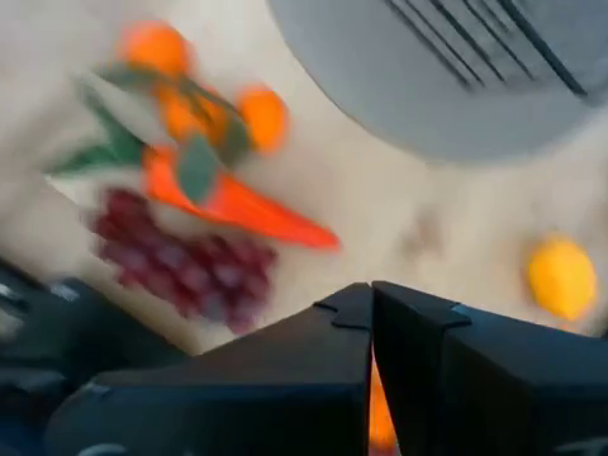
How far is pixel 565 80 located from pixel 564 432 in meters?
0.41

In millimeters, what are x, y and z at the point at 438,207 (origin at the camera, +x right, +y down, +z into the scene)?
(116, -18, 345)

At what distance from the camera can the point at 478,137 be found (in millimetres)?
342

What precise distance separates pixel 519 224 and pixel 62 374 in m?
0.38

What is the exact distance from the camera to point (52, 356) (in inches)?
10.46

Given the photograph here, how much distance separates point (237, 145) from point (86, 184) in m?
0.11

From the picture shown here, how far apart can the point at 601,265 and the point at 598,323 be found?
6.3cm

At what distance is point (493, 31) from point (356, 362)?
14.54 inches

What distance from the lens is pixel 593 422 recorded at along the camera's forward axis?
0.04 meters

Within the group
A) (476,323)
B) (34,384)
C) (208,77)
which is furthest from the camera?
(208,77)

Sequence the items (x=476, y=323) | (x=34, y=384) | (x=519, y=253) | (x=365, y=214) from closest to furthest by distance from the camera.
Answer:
(x=476, y=323) → (x=34, y=384) → (x=365, y=214) → (x=519, y=253)

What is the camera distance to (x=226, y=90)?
0.29 meters

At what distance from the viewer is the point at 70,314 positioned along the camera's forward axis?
27.2 cm

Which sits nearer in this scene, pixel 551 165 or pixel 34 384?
pixel 34 384

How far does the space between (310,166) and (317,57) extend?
8.0 cm

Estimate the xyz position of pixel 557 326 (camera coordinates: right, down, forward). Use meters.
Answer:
(0.257, 0.099, 0.396)

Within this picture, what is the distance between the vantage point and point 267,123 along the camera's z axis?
272 mm

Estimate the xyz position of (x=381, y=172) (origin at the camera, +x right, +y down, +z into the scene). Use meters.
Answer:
(0.063, -0.045, 0.330)

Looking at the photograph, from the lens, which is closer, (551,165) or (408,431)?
(408,431)

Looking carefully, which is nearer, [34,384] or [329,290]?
[34,384]

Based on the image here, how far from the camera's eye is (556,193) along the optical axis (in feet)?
1.21

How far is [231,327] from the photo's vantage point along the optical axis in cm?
29.4

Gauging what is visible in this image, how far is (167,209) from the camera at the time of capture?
0.974ft
